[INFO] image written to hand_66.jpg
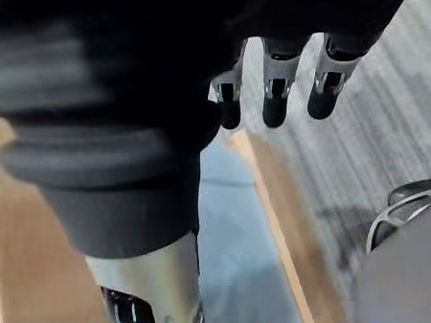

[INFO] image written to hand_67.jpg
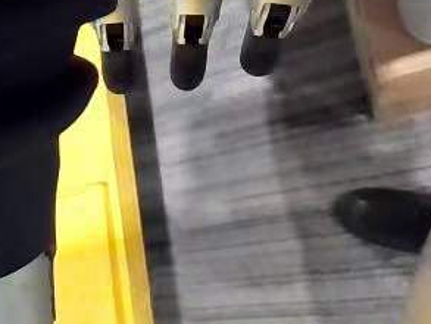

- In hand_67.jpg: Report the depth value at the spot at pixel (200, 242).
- 24.5 in
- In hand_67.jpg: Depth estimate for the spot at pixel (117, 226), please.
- 17.5 in
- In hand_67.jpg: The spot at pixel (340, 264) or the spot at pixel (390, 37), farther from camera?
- the spot at pixel (340, 264)
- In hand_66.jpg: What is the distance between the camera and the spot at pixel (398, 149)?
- 20.6 in
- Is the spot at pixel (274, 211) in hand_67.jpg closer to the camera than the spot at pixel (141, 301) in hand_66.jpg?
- no
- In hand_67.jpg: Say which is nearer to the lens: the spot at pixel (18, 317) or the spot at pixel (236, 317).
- the spot at pixel (18, 317)
